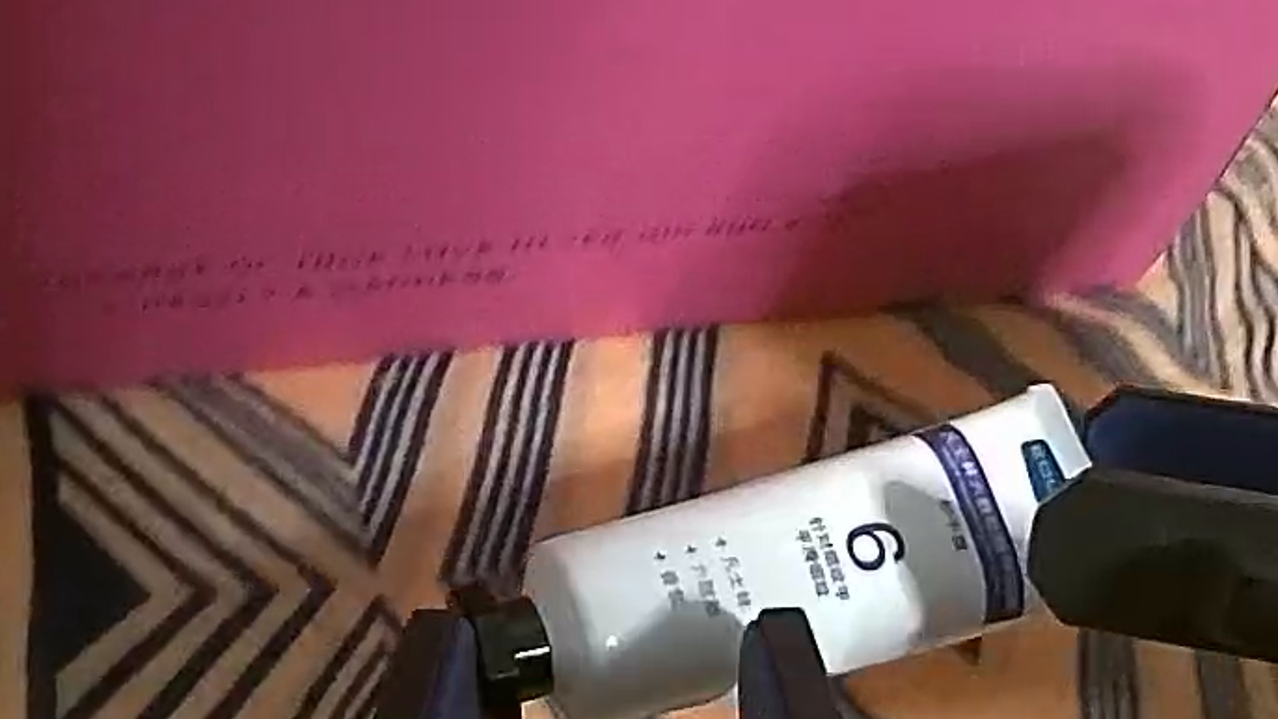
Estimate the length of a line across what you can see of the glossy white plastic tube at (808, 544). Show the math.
Actual span ≈ 2.7 cm
Edge pixels: (786, 474), (848, 673)
Apparent span = √((848 − 786)² + (673 − 474)²) = 208 px
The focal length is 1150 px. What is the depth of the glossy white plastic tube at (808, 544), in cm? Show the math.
Distance = focal length × actual span / apparent span = 1150 × 2.7 / 208 = 14.9 cm
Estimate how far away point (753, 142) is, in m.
0.20
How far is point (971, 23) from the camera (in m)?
0.19
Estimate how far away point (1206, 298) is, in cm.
28.0
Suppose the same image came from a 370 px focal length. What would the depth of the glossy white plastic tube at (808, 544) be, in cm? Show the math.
Distance = focal length × actual span / apparent span = 370 × 2.7 / 208 = 4.8 cm
